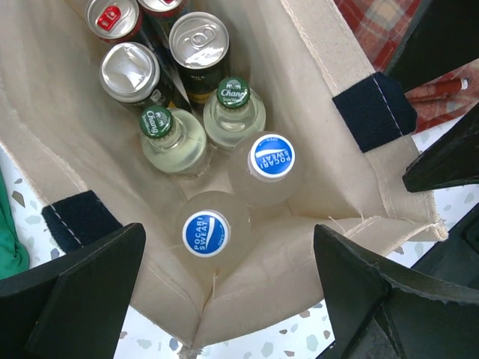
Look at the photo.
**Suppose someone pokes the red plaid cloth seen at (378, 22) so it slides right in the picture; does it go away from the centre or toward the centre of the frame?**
Away from the centre

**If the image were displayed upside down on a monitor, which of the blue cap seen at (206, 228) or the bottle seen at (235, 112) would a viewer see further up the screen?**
The blue cap

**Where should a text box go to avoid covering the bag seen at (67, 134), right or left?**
Right

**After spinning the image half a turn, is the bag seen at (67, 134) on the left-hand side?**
No

